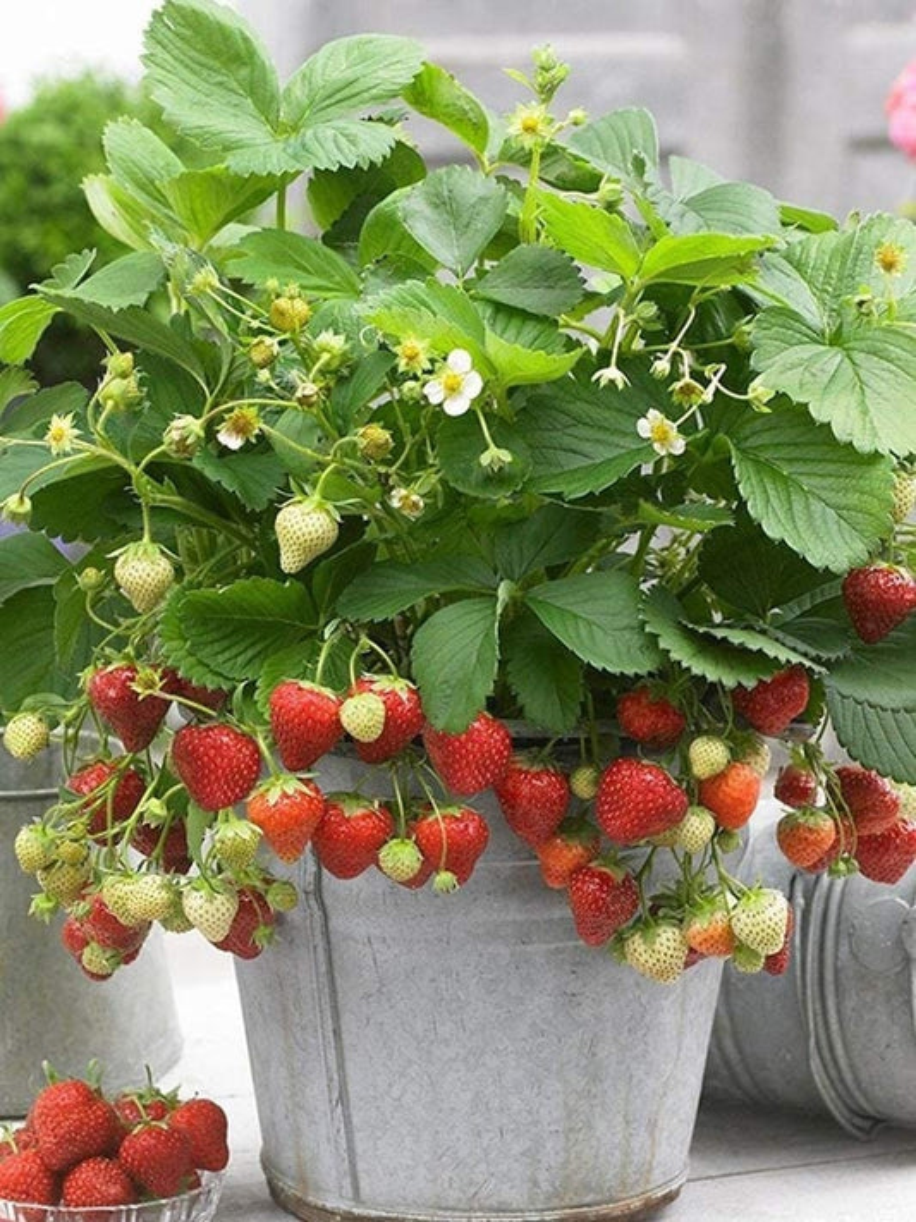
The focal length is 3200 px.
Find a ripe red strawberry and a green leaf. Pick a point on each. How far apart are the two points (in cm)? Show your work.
Ripe red strawberry: at (638, 801), depth ≈ 122.0 cm
Green leaf: at (812, 488), depth ≈ 123.4 cm
Offset in the image plane ≈ 13.8 cm
Depth offset = 123.4 - 122.0 = 1.4 cm
Distance = √(offset in the image plane² + depth offset²) = √(13.8² + 1.4²) = 13.9 cm
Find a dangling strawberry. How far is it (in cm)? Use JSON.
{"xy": [533, 800], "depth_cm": 123.5}
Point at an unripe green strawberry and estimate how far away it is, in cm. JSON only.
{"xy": [305, 531], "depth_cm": 119.3}
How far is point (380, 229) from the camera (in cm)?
131.4
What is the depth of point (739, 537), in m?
1.266
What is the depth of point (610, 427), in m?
1.240
